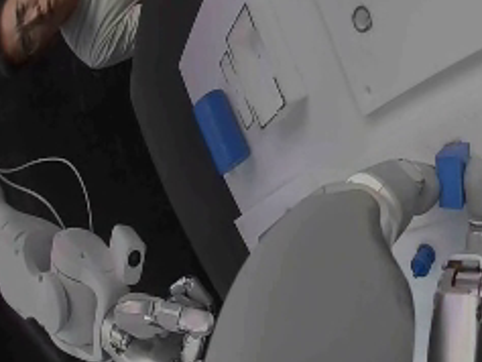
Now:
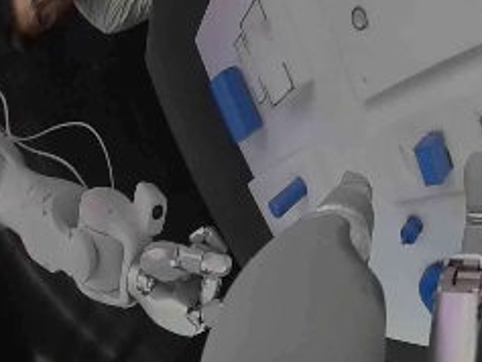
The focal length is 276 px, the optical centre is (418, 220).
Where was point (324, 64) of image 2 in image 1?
[320, 76]
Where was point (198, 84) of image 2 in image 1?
[181, 113]
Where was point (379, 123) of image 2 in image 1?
[384, 138]
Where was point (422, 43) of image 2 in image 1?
[436, 40]
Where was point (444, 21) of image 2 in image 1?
[462, 13]
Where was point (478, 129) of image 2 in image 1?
out of view
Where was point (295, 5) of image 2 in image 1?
[288, 13]
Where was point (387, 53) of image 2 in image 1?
[395, 56]
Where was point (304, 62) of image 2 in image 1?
[297, 76]
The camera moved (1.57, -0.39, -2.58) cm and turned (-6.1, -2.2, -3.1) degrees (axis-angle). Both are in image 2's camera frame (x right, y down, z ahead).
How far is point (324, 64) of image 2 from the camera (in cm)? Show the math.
In image 1: (320, 76)
Lens distortion: too large to triangulate
Depth ≈ 18.8 cm
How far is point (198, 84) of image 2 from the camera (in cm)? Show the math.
In image 1: (181, 113)
Lens distortion: too large to triangulate
Depth ≈ 31.1 cm
